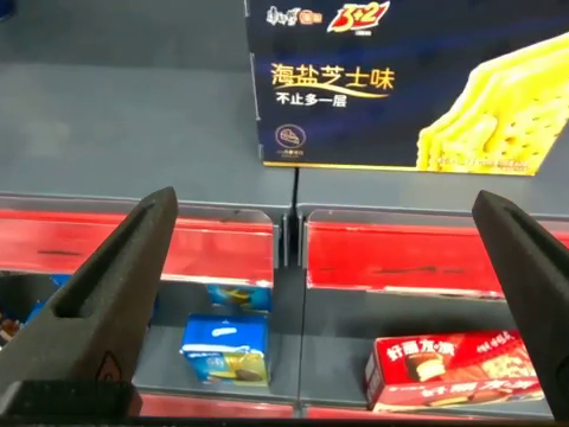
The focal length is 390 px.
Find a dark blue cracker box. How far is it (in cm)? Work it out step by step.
Location: (224, 343)
Edges: (180, 349), (266, 350)
Size in the image = √((266 − 180)² + (350 − 349)²) = 86 px
True size ≈ 9.9 cm
Depth = focal length × true size ÷ size in the image = 390 × 9.9 ÷ 86 = 44.9 cm
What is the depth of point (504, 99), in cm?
18.6
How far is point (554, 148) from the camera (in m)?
0.24
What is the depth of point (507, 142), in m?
0.21
